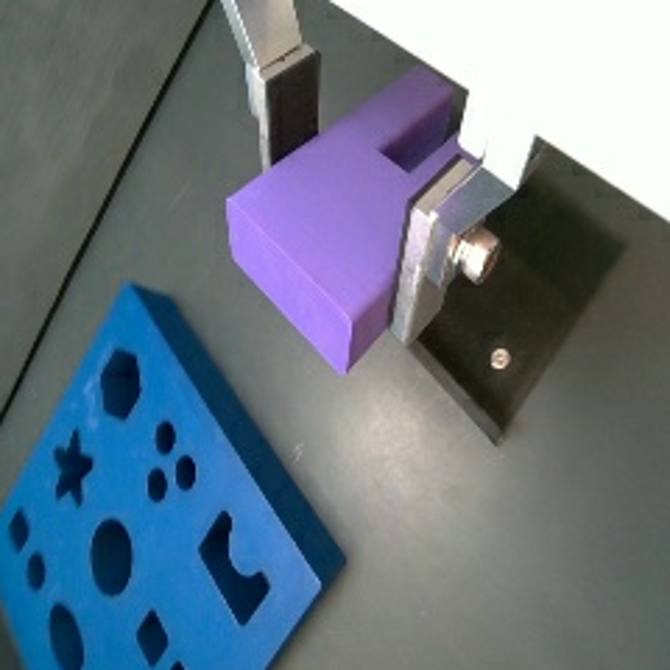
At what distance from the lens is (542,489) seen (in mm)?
274

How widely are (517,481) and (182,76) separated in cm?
38.2

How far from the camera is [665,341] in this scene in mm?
260

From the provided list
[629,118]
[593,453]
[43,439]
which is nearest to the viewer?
[629,118]

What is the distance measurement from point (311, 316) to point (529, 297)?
0.199 metres

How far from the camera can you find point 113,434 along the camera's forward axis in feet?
1.082

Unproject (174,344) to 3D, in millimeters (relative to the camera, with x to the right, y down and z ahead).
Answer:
(-122, 6, 329)

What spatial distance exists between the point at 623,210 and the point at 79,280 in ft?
1.514

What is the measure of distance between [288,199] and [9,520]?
1.233ft

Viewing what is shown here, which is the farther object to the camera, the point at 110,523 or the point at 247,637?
the point at 110,523

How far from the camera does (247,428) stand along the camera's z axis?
328 millimetres

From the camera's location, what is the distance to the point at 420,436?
0.302 metres

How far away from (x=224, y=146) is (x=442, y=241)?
318 mm

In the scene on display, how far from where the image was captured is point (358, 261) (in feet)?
0.420

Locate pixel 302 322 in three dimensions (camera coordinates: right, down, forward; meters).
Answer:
(-0.010, -0.003, 0.134)

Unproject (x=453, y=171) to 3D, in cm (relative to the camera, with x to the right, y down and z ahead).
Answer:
(3.0, -3.1, 11.2)

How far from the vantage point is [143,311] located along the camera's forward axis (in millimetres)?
331

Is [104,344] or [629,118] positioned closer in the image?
[629,118]

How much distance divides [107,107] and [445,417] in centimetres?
36.0

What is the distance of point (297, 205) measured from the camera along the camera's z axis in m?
0.139

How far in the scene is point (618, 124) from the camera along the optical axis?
2.52 inches

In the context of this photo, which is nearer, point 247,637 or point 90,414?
point 247,637

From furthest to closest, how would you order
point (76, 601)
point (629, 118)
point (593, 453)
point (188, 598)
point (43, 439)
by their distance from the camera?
point (43, 439)
point (76, 601)
point (188, 598)
point (593, 453)
point (629, 118)
